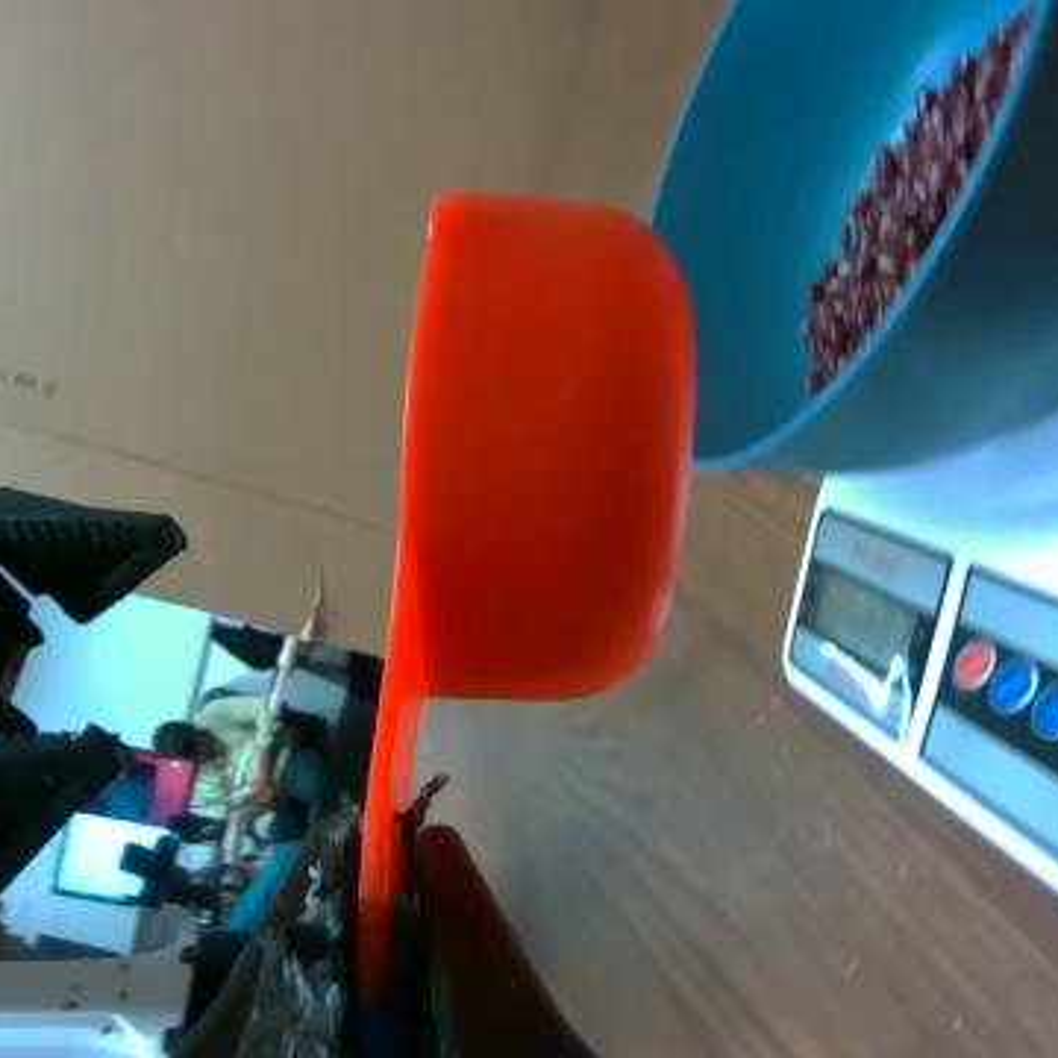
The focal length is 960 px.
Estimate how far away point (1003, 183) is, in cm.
15.8
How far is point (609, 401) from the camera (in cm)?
9.5
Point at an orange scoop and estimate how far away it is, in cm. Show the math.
Location: (551, 342)
Edges: (396, 594), (659, 621)
Size in pixels = √((659 - 396)² + (621 - 594)²) = 264 px
Real size ≈ 2.8 cm
Depth = focal length · real size / size in pixels = 960 · 2.8 / 264 = 10.2 cm
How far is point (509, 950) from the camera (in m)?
0.067
